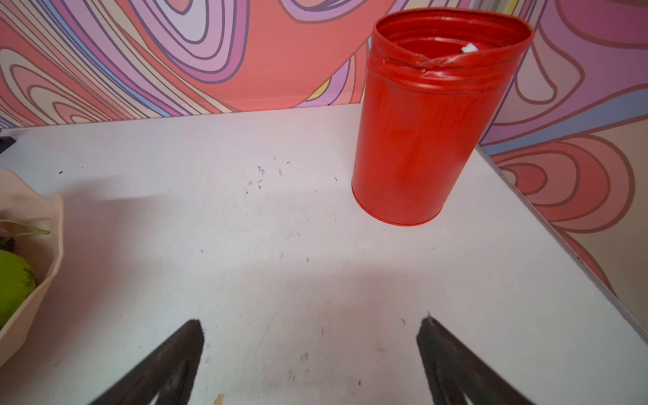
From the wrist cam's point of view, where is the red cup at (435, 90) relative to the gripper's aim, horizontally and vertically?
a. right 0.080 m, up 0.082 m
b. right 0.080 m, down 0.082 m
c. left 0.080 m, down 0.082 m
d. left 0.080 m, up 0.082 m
a

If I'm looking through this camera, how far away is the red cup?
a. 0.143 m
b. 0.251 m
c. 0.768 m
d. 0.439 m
a

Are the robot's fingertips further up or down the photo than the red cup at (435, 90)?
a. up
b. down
b

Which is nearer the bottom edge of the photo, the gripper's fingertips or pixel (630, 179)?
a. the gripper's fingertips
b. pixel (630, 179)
a

